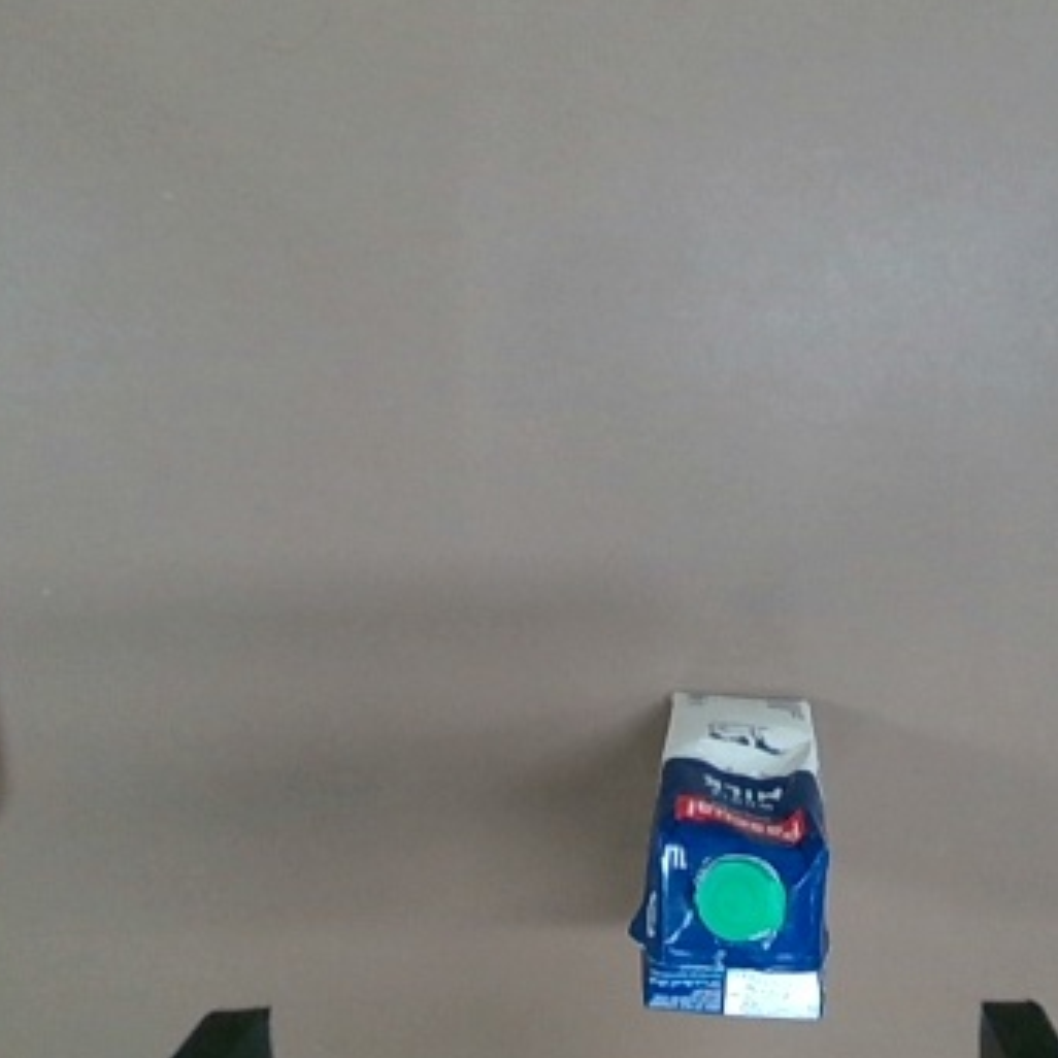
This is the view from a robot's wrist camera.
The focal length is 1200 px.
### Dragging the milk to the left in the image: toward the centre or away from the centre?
toward the centre

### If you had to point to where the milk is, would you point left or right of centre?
right

